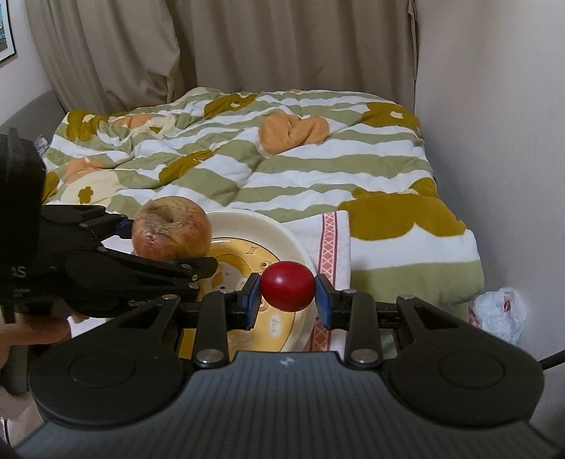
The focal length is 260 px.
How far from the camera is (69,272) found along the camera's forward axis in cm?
11.6

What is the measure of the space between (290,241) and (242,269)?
0.06 metres

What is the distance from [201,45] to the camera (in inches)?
41.29

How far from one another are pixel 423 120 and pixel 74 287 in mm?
1192

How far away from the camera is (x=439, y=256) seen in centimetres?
34.1

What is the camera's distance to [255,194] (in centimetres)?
63.9

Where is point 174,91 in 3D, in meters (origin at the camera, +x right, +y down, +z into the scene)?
(-0.584, -0.663, 1.182)

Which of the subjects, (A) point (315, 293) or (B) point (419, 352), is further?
(A) point (315, 293)

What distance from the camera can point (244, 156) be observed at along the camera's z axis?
69.9cm

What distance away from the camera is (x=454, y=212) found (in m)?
0.75

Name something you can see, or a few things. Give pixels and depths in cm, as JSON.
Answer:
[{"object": "crumpled white plastic bag", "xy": [500, 314], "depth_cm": 39.7}, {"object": "striped duvet", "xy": [268, 166], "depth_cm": 72.1}, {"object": "small red tomato", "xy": [288, 286], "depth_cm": 13.1}, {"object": "cream plate", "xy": [283, 233], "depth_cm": 24.8}]

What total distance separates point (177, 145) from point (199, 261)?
0.78 meters

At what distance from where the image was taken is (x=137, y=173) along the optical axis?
0.74 m

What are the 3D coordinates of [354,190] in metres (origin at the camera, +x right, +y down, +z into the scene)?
(0.149, -0.060, 0.555)

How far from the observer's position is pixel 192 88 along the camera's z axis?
1.24 meters

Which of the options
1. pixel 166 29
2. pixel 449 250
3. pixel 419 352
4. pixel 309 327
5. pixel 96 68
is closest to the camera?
pixel 419 352

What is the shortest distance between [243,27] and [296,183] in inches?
36.57

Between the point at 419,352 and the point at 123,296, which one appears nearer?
the point at 419,352
